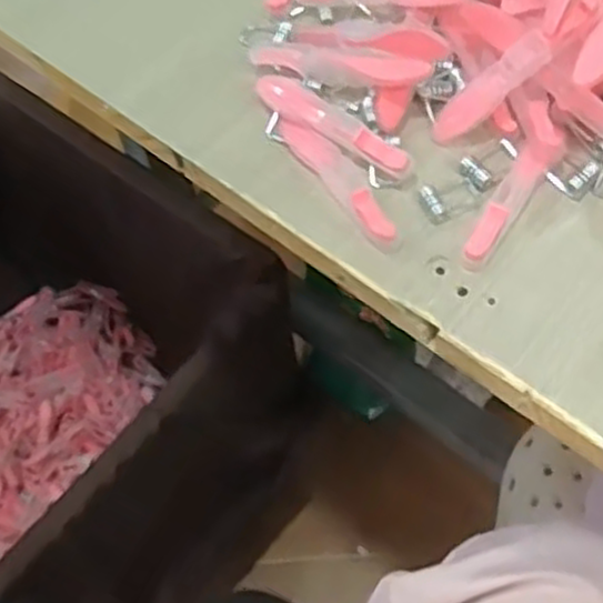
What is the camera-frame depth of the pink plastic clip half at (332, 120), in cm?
33.3
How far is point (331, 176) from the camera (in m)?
0.321
